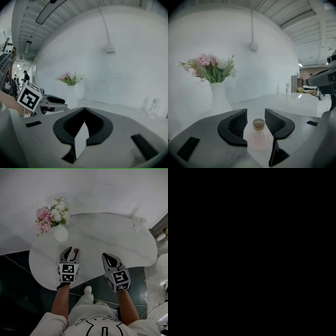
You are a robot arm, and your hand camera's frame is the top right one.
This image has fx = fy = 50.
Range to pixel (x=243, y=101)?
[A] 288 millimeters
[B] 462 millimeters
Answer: [B] 462 millimeters
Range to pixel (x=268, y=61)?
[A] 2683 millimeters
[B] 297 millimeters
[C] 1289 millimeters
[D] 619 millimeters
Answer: [D] 619 millimeters
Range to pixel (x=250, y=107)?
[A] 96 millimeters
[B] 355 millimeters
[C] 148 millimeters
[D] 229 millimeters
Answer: [B] 355 millimeters
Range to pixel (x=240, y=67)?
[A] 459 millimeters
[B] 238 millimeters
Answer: [A] 459 millimeters
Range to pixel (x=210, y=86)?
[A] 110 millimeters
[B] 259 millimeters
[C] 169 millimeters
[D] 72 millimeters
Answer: [C] 169 millimeters
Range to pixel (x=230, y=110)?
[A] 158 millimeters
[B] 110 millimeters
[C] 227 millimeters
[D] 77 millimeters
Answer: [C] 227 millimeters
